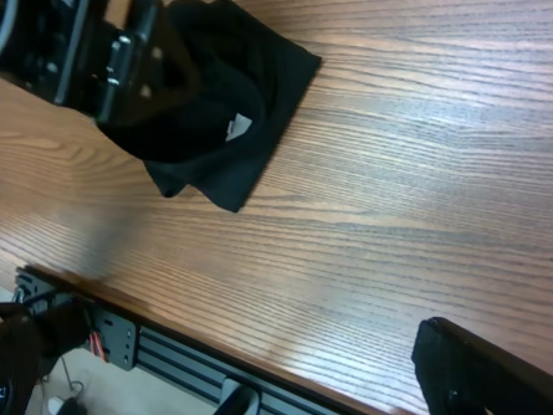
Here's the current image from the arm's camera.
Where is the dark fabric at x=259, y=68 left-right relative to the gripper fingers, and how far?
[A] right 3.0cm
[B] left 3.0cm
[A] right 3.0cm
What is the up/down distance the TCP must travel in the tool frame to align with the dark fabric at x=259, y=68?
up 1.4cm
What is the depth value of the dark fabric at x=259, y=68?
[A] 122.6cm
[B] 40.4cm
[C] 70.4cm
[B] 40.4cm
